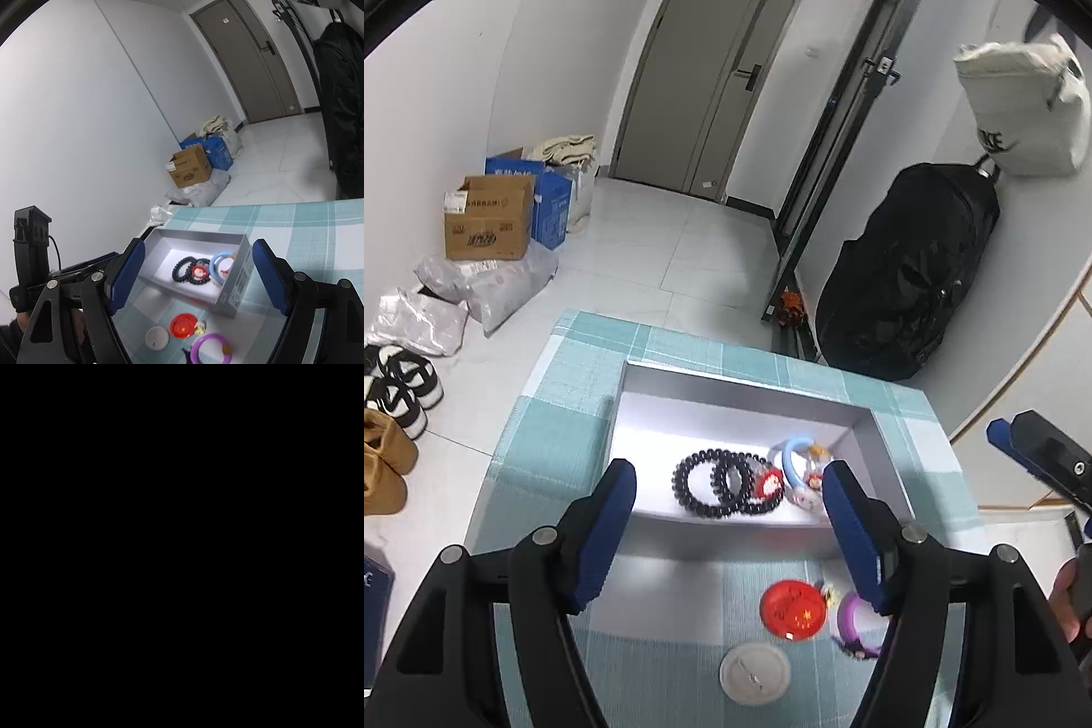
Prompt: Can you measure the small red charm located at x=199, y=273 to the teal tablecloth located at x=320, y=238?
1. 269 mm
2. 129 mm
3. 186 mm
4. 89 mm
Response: 3

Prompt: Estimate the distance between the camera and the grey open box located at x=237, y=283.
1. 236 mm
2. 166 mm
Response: 2

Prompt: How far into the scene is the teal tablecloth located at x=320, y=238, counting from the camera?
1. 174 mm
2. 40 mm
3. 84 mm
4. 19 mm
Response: 1

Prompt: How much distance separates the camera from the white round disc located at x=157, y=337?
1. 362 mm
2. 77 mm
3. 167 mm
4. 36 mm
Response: 3

